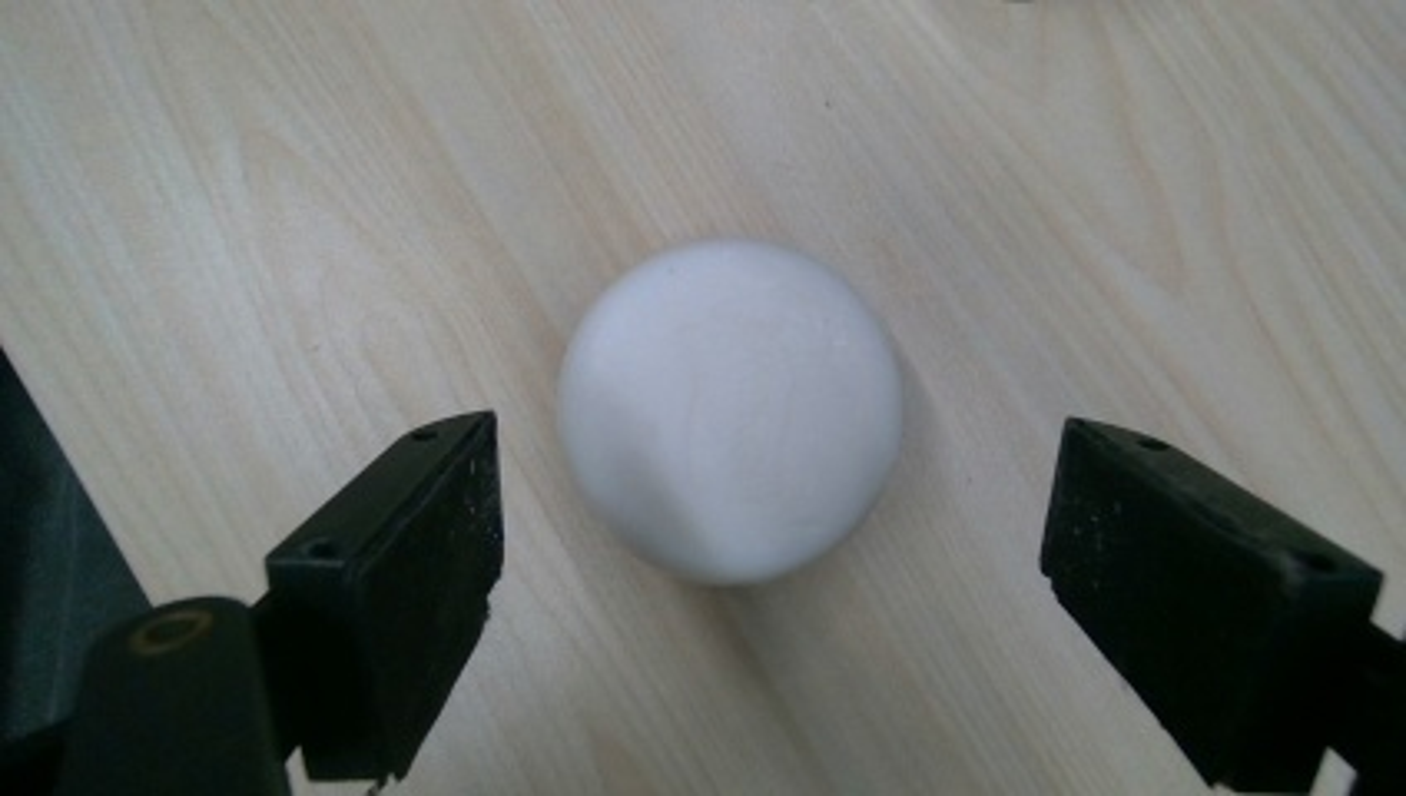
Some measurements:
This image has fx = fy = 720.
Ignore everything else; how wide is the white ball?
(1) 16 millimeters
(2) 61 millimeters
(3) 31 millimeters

(2) 61 millimeters

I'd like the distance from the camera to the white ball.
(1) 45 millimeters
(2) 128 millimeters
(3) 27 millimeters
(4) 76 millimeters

(2) 128 millimeters

